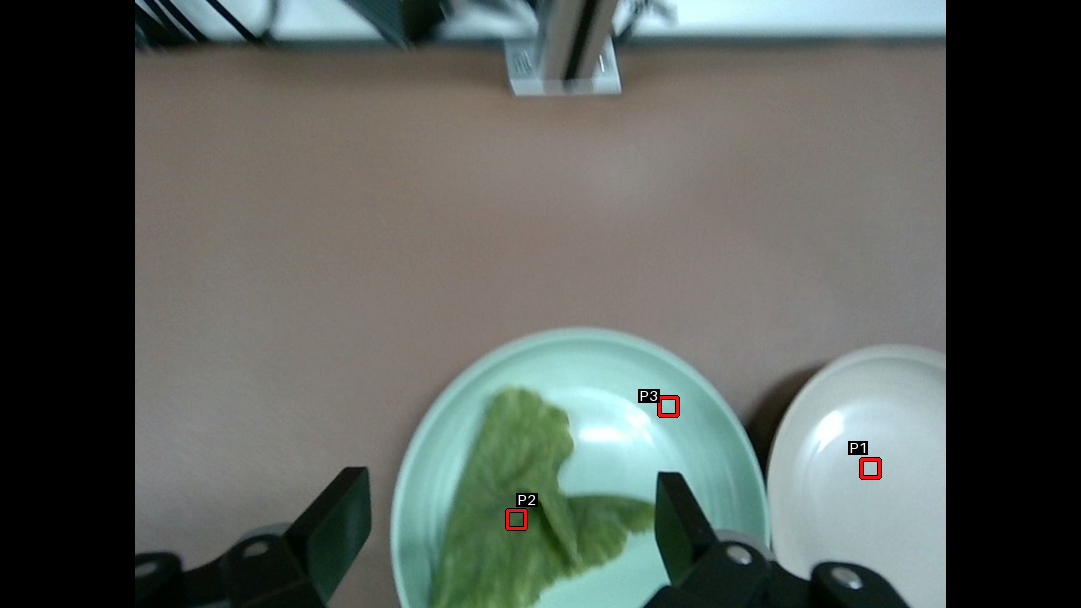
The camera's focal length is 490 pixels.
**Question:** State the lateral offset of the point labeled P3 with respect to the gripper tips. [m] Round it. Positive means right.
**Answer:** 0.08

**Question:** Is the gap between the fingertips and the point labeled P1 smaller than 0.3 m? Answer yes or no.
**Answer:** Yes

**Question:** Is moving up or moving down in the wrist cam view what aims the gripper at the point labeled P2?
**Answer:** down

